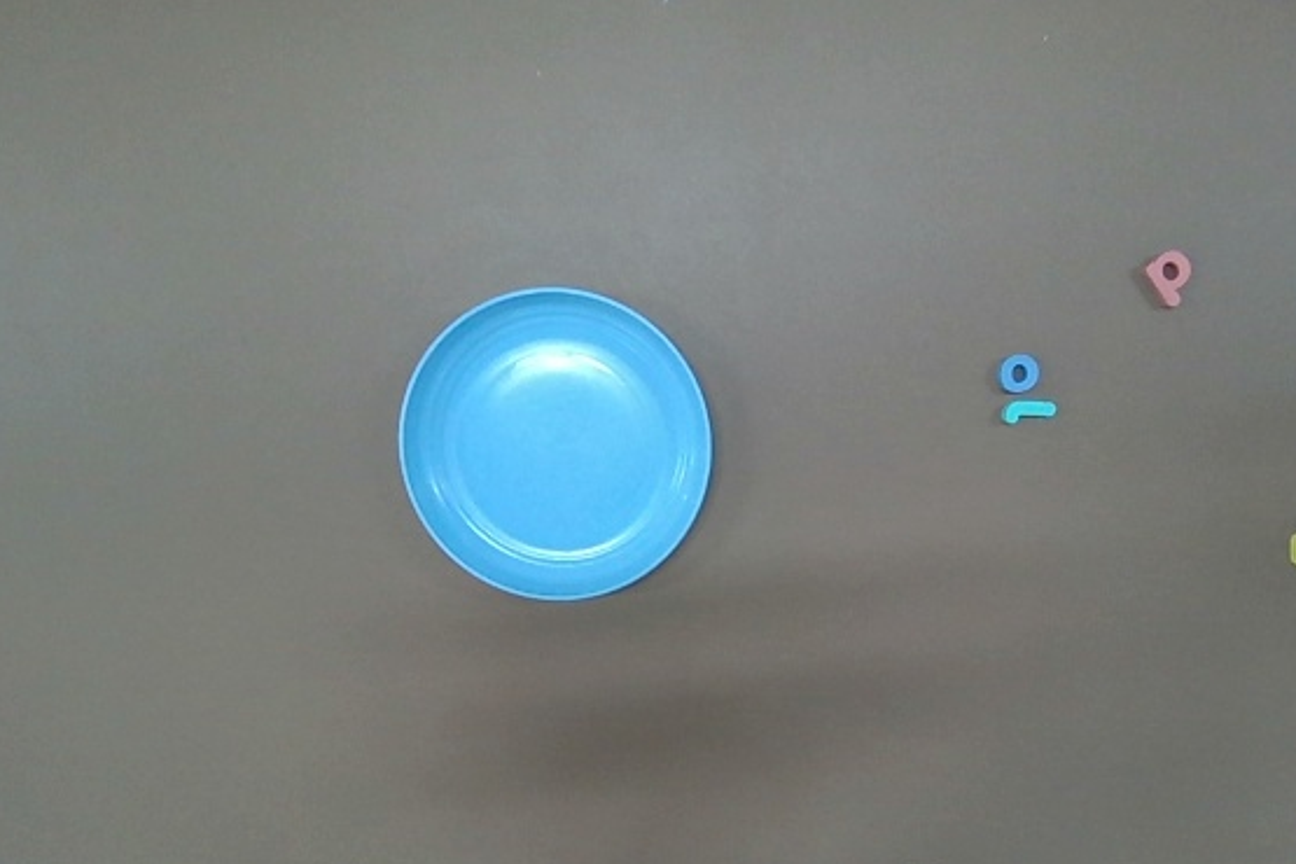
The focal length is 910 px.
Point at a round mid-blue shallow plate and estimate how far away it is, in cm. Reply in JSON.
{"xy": [554, 412], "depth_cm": 58.6}
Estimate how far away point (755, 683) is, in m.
0.628
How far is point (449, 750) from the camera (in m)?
0.636
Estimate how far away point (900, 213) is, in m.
0.569
